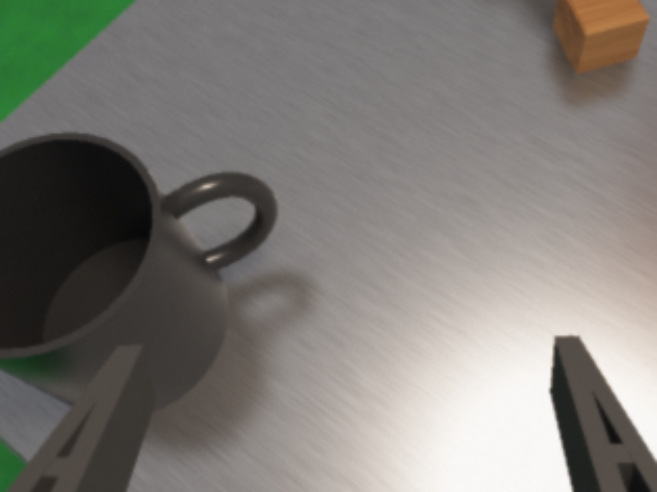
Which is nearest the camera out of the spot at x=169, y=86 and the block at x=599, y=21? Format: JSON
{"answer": "block at x=599, y=21"}

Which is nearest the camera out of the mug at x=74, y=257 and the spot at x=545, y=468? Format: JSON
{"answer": "spot at x=545, y=468"}

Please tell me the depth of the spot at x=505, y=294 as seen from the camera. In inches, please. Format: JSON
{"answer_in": 13.1}

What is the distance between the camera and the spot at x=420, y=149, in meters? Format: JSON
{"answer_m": 0.370}

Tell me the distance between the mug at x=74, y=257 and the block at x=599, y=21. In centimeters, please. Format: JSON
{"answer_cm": 26.7}

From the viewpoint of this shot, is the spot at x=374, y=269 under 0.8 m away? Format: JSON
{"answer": true}

